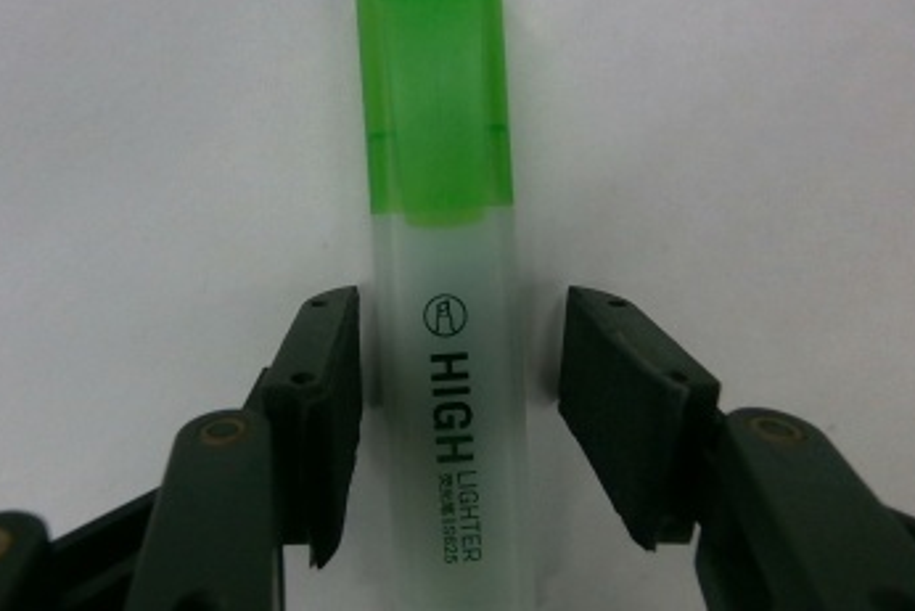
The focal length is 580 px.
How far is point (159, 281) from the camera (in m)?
0.113
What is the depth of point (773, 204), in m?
0.112
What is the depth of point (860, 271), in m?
0.113
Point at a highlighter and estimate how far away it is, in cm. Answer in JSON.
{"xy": [429, 17], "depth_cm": 8.4}
